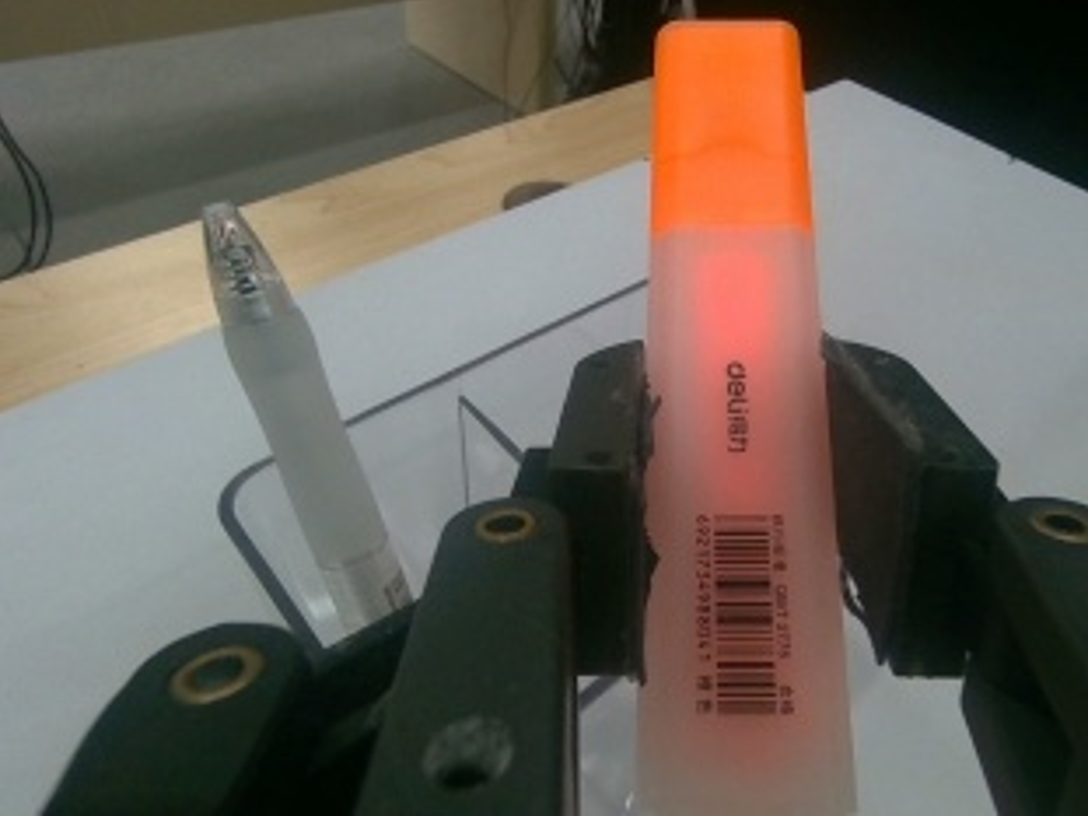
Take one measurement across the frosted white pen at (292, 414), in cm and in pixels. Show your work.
Real size ≈ 1.0 cm
Edges: (262, 426), (330, 400)
Size in pixels = √((330 − 262)² + (426 − 400)²) = 73 px
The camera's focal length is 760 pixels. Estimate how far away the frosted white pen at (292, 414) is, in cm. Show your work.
Distance from the camera = focal length × real size ÷ size in pixels = 760 × 1.0 ÷ 73 = 10.4 cm
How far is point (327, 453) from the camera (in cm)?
11.5
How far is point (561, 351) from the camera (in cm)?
29.8
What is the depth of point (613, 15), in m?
1.632
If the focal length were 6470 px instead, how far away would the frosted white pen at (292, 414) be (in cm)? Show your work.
Distance from the camera = focal length × real size ÷ size in pixels = 6470 × 1.0 ÷ 73 = 88.6 cm
